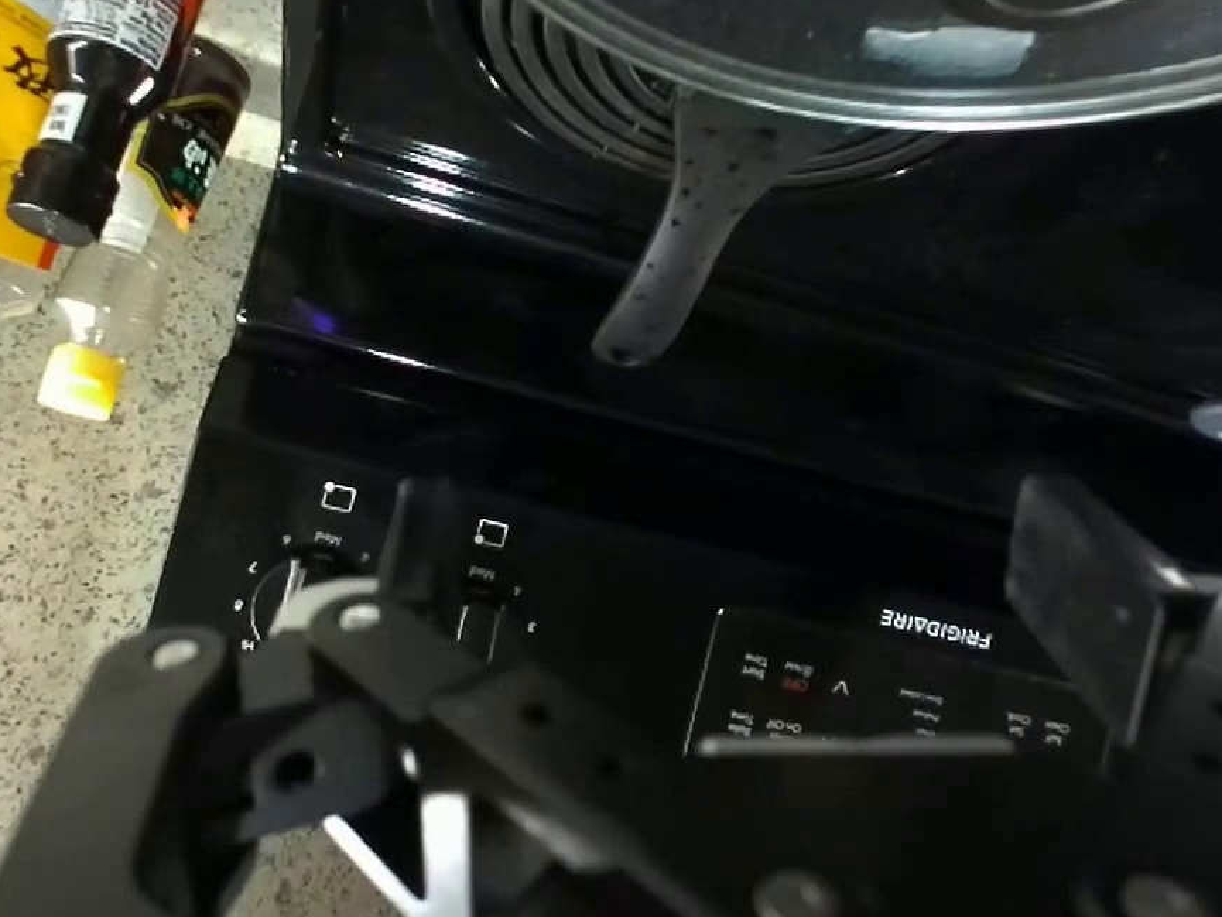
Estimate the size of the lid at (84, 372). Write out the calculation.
Real size ≈ 3.4 cm
Edges: (71, 414), (92, 349)
Size in pixels = √((92 - 71)² + (414 - 349)²) = 68 px
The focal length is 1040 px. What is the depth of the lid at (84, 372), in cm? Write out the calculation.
Distance = focal length · real size / size in pixels = 1040 · 3.4 / 68 = 52.0 cm
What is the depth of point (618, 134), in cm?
47.8
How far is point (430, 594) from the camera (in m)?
0.128
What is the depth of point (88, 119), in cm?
39.5
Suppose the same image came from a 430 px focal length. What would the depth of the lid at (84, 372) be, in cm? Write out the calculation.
Distance = focal length · real size / size in pixels = 430 · 3.4 / 68 = 21.5 cm
